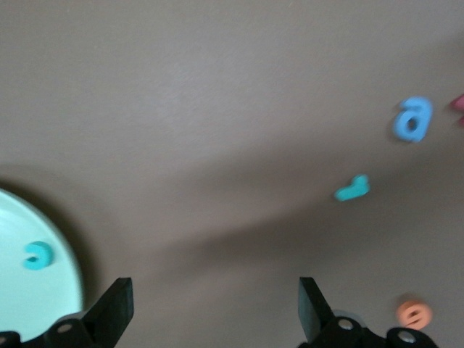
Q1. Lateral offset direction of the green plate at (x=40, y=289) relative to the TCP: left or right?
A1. left

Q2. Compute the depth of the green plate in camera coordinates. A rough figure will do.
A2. 25 centimeters

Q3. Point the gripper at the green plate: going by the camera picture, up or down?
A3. down

